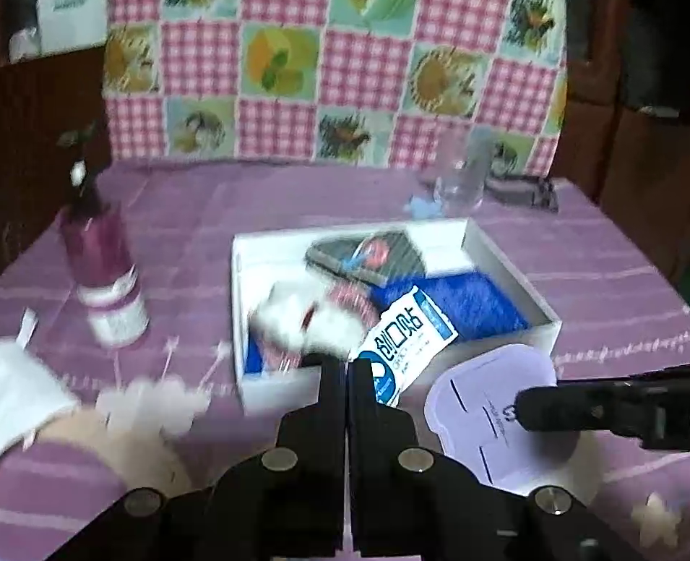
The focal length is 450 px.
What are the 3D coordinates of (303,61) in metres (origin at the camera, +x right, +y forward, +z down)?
(-0.060, 0.589, -0.319)

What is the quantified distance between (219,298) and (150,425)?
0.16 metres

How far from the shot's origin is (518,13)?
516 mm

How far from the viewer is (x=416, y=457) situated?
82 millimetres

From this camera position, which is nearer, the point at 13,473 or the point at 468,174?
the point at 13,473

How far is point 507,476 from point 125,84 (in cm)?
72.3

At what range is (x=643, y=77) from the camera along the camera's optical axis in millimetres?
602

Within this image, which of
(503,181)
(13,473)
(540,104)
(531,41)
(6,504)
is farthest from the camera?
(503,181)

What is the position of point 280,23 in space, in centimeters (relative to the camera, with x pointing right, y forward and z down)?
(-9.1, 54.8, -36.3)

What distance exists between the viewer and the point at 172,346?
1.226ft

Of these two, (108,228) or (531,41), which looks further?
(531,41)

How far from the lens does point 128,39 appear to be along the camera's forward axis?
552mm

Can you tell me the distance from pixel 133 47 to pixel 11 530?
0.65m

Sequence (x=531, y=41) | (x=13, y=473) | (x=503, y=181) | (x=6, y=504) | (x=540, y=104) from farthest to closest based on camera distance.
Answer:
1. (x=503, y=181)
2. (x=540, y=104)
3. (x=531, y=41)
4. (x=13, y=473)
5. (x=6, y=504)

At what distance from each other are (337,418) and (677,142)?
940mm

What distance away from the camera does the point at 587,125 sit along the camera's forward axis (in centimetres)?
68.1

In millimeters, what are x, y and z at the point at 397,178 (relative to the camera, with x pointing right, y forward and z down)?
(82, 681, -159)

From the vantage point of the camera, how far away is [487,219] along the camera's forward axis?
58.8 centimetres

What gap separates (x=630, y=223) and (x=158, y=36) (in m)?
0.95

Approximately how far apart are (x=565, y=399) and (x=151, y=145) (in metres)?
0.72

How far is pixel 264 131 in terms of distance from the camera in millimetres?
674

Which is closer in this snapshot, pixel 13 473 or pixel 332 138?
pixel 13 473

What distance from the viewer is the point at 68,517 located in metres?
0.23
